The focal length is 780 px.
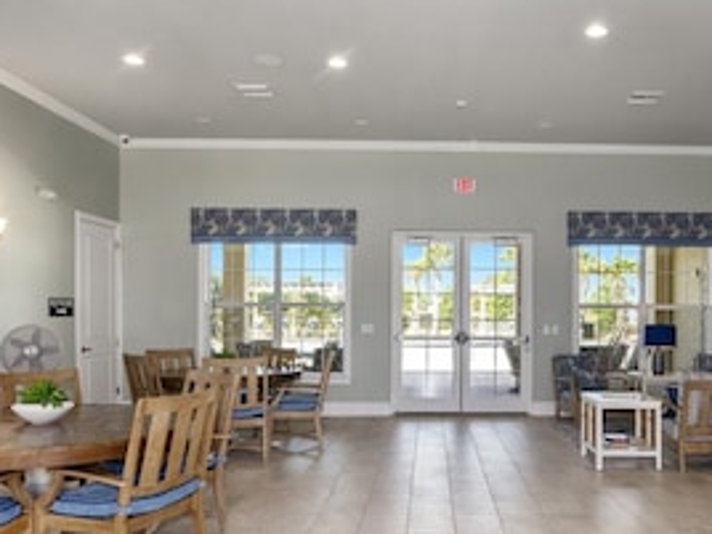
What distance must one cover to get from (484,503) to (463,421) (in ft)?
12.4

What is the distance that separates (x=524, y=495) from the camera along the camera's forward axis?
5101mm

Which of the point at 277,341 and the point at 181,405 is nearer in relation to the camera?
the point at 181,405

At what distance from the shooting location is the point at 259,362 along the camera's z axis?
6439 mm

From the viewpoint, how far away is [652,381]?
6203mm

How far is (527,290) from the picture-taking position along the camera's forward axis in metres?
9.10

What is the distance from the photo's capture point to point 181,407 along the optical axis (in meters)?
3.51

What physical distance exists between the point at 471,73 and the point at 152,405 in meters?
4.15

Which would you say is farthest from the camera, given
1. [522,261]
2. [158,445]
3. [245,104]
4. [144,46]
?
[522,261]

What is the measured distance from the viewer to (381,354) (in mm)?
9254

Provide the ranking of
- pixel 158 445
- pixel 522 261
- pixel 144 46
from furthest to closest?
pixel 522 261 → pixel 144 46 → pixel 158 445

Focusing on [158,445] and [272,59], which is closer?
[158,445]

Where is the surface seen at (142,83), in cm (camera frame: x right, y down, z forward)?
(-180, -156, 718)

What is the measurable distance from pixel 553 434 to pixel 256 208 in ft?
14.1

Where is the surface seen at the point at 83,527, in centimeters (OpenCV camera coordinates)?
(-113, 111, 343)

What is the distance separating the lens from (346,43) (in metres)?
5.87

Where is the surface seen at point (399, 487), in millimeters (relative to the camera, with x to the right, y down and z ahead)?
(324, 1562, 5432)

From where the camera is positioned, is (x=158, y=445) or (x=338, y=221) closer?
(x=158, y=445)

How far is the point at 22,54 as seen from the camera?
21.3 ft

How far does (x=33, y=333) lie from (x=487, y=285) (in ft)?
17.0

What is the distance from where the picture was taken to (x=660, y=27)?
526 centimetres

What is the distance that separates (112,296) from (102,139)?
1732mm

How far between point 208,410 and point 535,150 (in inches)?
253
